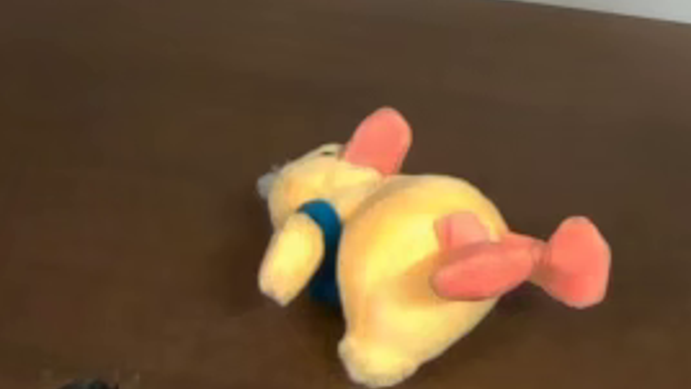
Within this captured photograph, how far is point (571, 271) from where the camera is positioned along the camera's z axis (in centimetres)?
29.7

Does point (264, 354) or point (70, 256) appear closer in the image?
point (264, 354)

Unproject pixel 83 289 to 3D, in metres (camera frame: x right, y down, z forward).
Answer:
(-0.101, 0.037, 0.367)

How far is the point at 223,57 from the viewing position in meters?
0.529

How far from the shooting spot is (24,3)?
59.3cm

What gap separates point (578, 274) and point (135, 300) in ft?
0.581

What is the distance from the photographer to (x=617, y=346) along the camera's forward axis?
0.329m

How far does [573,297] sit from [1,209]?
259mm

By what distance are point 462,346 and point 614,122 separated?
199 mm

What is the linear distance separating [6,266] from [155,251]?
5.7cm

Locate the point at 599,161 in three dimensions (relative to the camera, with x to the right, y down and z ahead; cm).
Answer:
(13.6, -1.7, 43.5)

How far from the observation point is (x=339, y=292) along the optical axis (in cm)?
32.2

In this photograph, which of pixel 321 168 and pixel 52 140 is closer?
pixel 321 168

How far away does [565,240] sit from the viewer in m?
0.299

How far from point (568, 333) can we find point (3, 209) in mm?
255

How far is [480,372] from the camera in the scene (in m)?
0.322

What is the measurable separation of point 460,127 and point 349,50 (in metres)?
0.111

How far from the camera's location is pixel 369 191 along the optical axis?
1.086 feet

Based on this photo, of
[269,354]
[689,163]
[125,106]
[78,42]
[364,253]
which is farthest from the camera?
[78,42]

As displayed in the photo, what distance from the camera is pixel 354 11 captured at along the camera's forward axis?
1.926 ft

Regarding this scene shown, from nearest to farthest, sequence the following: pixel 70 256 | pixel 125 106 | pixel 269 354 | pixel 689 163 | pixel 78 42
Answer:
pixel 269 354, pixel 70 256, pixel 689 163, pixel 125 106, pixel 78 42

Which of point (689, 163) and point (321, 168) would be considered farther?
point (689, 163)

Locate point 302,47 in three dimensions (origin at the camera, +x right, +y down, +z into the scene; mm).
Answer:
(-25, -93, 542)
